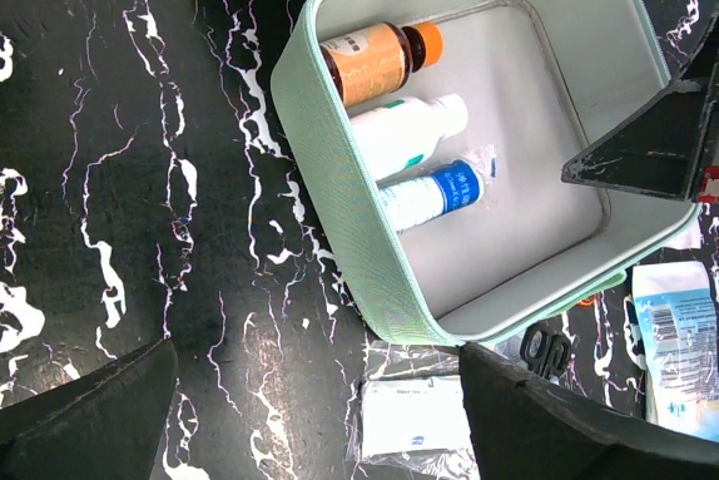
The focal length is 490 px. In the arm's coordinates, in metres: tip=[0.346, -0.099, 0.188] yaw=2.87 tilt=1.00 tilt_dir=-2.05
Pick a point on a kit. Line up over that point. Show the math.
Kit: pixel (343, 172)
Going straight down, the gripper lands at: (229, 344)
Offset right in the image ≈ 0.051 m
Offset up in the image ≈ 0.099 m
Image right, in the arm's axes = (cos(yaw), sin(yaw)) = (cos(2.87), sin(2.87)) = (-0.963, 0.268)
Image up, in the arm's axes = (-sin(yaw), cos(yaw)) = (-0.268, -0.963)
Move = offset right × image right + offset up × image up = 0.051 × (-0.963, 0.268) + 0.099 × (-0.268, -0.963) = (-0.076, -0.082) m
Target = tip + move = (0.346, -0.099) + (-0.076, -0.082) = (0.270, -0.181) m
Distance to move = √((-0.076)² + (-0.082)²) = 0.112 m
Lined up to begin with (within 0.02 m)? 0.112 ≥ 0.02, so no
